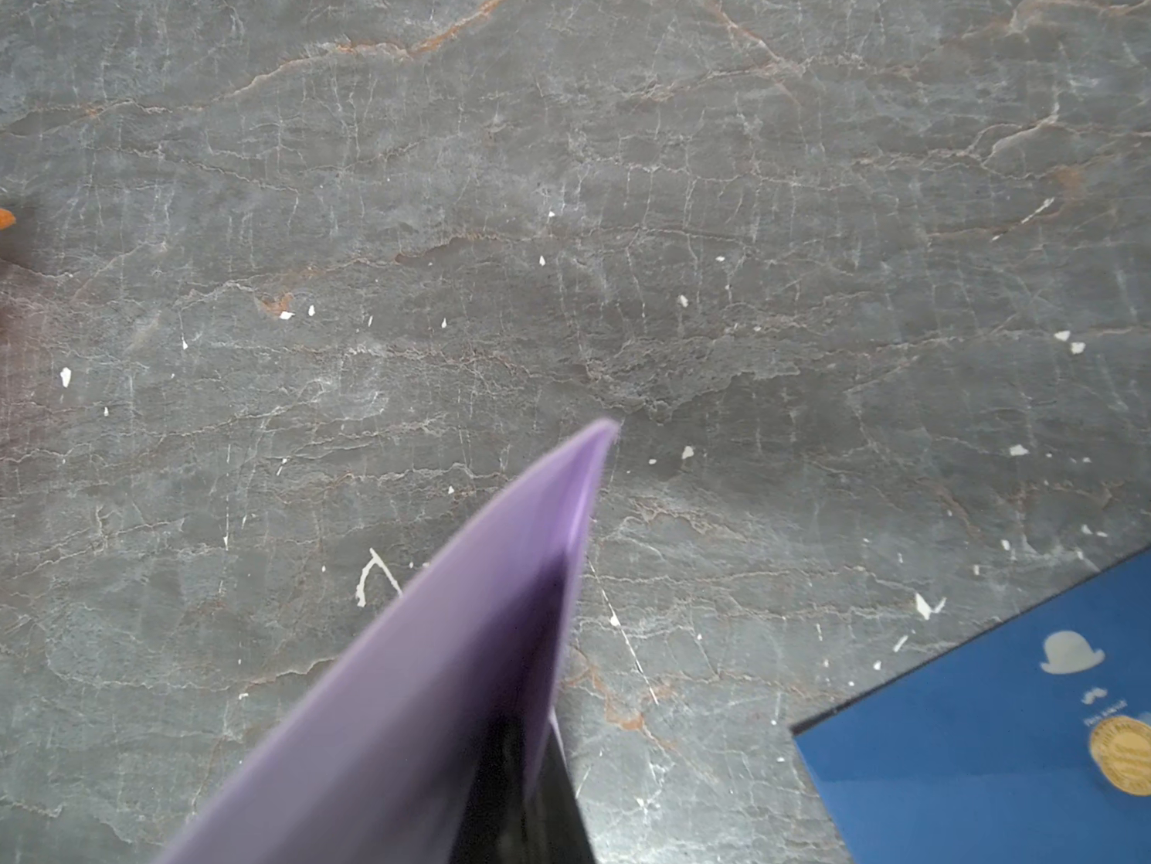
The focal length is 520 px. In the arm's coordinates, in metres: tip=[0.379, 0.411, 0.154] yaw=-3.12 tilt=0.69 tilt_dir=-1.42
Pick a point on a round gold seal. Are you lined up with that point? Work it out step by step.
Round gold seal: at (1126, 745)
Where the gripper would land, going straight down: (567, 642)
Offset right in the picture ~ 0.213 m
Offset up in the picture ~ -0.031 m
Picture right, in the arm's axes = (cos(yaw), sin(yaw)) = (cos(-3.12), sin(-3.12)) = (-1.000, -0.022)
Picture up, in the arm's axes = (-sin(yaw), cos(yaw)) = (0.022, -1.000)
Move = offset right * picture right + offset up * picture up = 0.213 * (-1.000, -0.022) + (-0.031) * (0.022, -1.000) = (-0.214, 0.026) m
Goal = tip + move = (0.379, 0.411) + (-0.214, 0.026) = (0.165, 0.437) m
Distance to move = sqrt((-0.214)**2 + 0.026**2) = 0.216 m
Lined up (within 0.02 m)? 0.216 >= 0.02, so no
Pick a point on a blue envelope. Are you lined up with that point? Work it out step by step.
Blue envelope: at (972, 800)
Where the gripper would land, going straight down: (567, 642)
Offset right in the picture ~ 0.156 m
Offset up in the picture ~ -0.051 m
Picture right, in the arm's axes = (cos(yaw), sin(yaw)) = (cos(-3.12), sin(-3.12)) = (-1.000, -0.022)
Picture up, in the arm's axes = (-sin(yaw), cos(yaw)) = (0.022, -1.000)
Move = offset right * picture right + offset up * picture up = 0.156 * (-1.000, -0.022) + (-0.051) * (0.022, -1.000) = (-0.157, 0.048) m
Goal = tip + move = (0.379, 0.411) + (-0.157, 0.048) = (0.222, 0.459) m
Distance to move = sqrt((-0.157)**2 + 0.048**2) = 0.164 m
Lined up (within 0.02 m)? 0.164 >= 0.02, so no
